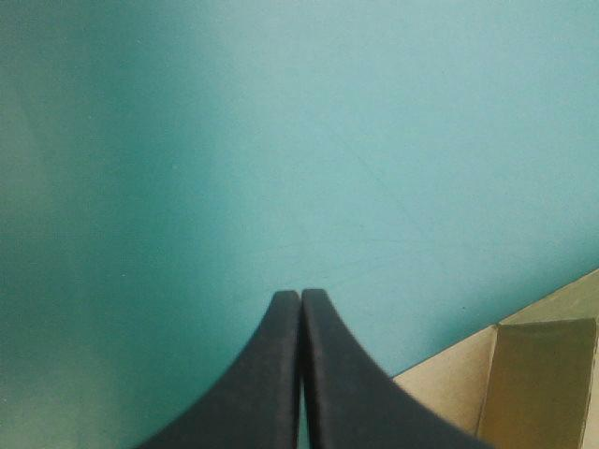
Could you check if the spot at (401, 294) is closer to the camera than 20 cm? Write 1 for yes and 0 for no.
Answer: 0
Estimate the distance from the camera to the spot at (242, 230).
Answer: 32.6 cm.
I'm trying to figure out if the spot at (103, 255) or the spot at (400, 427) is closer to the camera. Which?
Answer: The spot at (400, 427).
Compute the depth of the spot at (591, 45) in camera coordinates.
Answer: 40.1 cm.
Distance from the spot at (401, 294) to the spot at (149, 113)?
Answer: 22.4 cm.
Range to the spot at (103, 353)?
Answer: 29.5 cm.
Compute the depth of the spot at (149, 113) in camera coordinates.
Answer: 34.1 cm.
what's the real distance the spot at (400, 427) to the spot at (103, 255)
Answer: 28.7 cm.
